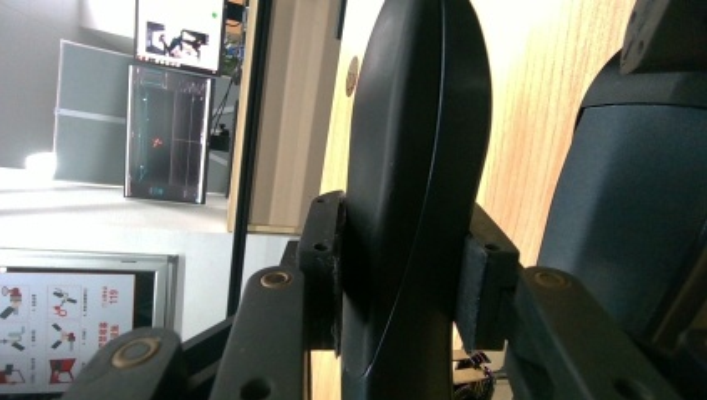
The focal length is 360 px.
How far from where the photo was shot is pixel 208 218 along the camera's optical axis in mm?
1603

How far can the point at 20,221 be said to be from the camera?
4.037 feet

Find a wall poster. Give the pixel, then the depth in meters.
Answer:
[64,322], 1.303 meters

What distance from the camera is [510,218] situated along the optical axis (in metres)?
0.172

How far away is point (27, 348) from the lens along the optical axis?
4.197ft

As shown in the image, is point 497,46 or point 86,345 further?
point 86,345

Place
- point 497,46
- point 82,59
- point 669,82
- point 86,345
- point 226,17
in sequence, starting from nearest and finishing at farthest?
1. point 669,82
2. point 497,46
3. point 86,345
4. point 226,17
5. point 82,59

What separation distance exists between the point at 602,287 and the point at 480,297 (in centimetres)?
6.9

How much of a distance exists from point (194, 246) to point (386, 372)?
147.3cm

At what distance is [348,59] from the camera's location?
0.474m

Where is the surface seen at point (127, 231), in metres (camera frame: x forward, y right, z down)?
(1.329, -0.832, 0.117)

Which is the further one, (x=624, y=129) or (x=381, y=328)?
(x=624, y=129)

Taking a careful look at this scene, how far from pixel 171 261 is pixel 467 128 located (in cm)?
152.3

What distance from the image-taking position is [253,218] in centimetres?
148.2

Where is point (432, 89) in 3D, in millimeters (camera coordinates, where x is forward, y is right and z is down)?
(66, 14, -20)

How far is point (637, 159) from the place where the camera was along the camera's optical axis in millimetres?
105

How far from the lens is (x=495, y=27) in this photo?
19.4cm

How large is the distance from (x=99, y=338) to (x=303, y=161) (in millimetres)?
1023
